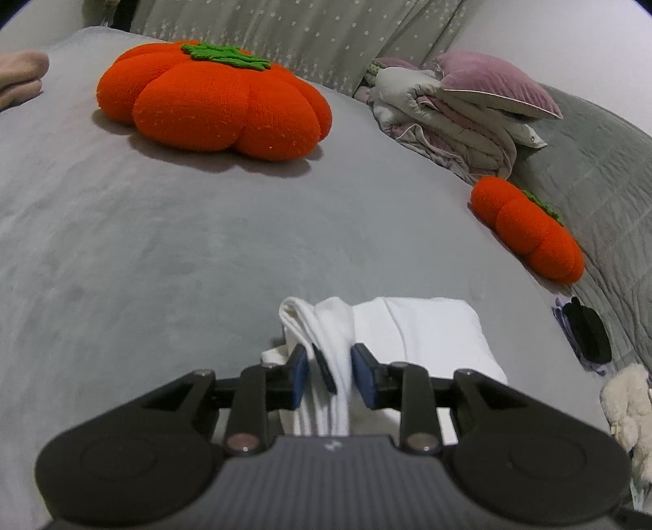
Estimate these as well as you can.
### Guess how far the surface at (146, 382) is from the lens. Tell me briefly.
About 0.139 m from the camera.

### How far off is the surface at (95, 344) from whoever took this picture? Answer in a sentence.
I'd estimate 0.134 m.

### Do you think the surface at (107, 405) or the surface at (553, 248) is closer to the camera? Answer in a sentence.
It's the surface at (107, 405).

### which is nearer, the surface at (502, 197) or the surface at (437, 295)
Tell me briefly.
Going with the surface at (437, 295).

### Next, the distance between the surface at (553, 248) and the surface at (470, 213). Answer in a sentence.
It's about 0.225 m.

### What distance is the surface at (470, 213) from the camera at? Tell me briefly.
About 0.677 m.

